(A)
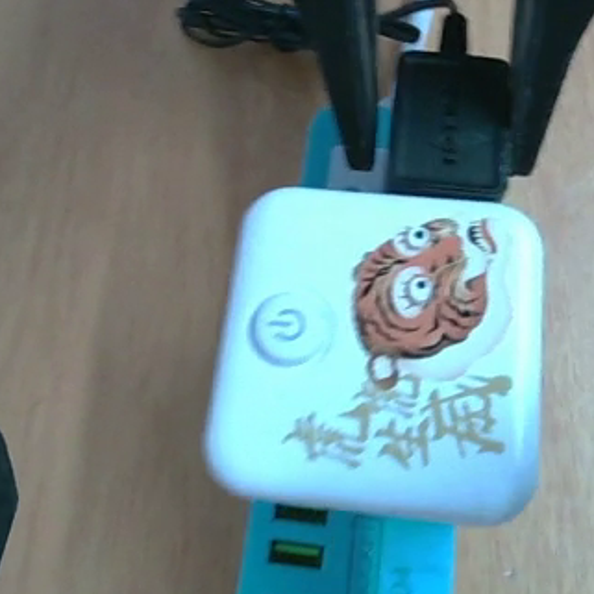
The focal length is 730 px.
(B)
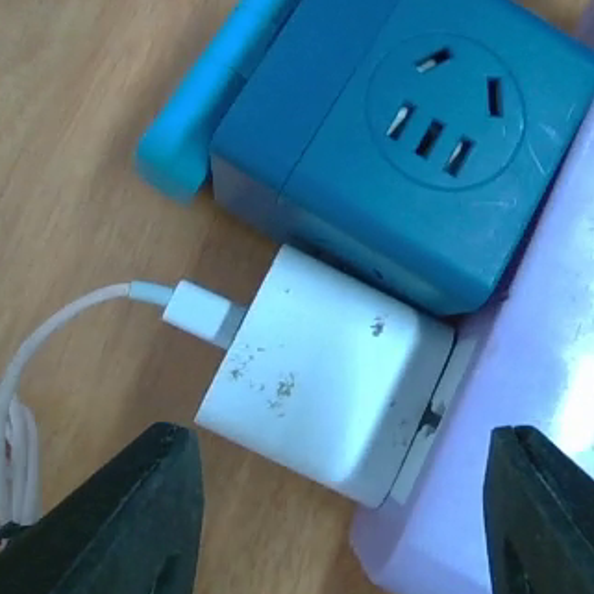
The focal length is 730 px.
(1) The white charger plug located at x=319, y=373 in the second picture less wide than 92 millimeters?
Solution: Yes.
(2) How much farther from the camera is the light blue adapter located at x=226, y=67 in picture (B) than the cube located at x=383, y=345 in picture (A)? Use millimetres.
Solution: 34 millimeters.
